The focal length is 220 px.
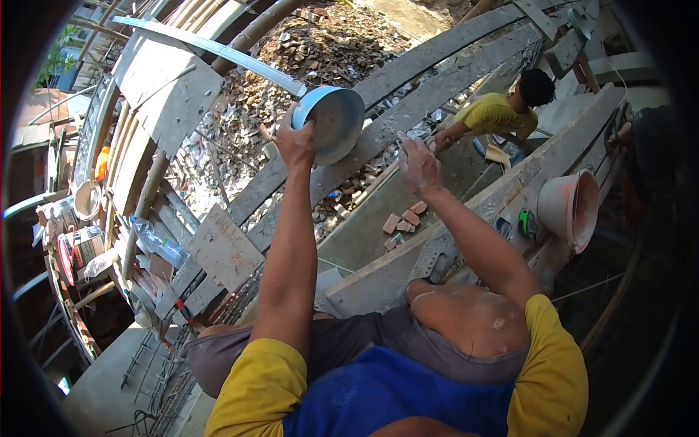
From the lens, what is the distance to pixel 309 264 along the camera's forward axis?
0.33 m

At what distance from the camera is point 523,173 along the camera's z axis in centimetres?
49.8

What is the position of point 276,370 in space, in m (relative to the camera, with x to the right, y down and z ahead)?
(-0.080, 0.165, 0.195)

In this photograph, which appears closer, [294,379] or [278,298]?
[294,379]

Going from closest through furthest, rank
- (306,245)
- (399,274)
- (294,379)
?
(294,379)
(306,245)
(399,274)

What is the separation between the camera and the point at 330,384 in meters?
0.23

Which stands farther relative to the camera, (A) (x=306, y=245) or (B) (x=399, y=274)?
(B) (x=399, y=274)

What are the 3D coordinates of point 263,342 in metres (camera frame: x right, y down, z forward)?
(-0.102, 0.146, 0.222)

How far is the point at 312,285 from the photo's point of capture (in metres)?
0.33

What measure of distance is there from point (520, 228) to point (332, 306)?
0.59 metres

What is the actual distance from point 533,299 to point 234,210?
0.67 metres

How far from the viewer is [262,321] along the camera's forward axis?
259 mm

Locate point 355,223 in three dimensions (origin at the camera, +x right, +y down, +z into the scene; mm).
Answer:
(62, 47, 2446)

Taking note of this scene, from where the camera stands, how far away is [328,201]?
2.48 m

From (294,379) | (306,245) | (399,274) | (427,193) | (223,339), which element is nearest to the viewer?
(294,379)

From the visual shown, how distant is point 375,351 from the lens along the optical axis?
0.971 ft

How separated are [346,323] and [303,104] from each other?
0.43m

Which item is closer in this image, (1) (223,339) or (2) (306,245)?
(1) (223,339)

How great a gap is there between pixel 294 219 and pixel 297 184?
61 mm

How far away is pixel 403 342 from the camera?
0.27m

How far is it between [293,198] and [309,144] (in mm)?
96

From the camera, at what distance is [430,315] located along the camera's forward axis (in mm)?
255

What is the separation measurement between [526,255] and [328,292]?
0.66m
